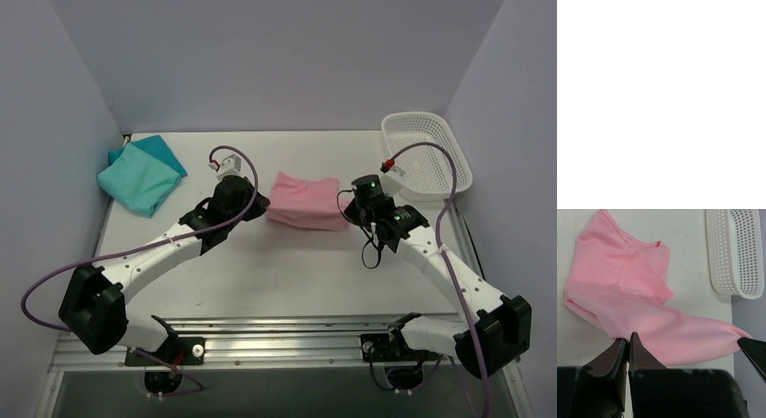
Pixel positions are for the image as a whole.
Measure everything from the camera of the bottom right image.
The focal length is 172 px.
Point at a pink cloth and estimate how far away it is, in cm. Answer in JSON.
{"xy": [629, 283], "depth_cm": 35.7}
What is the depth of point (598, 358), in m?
0.088
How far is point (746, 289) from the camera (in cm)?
62.4
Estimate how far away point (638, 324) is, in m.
0.166
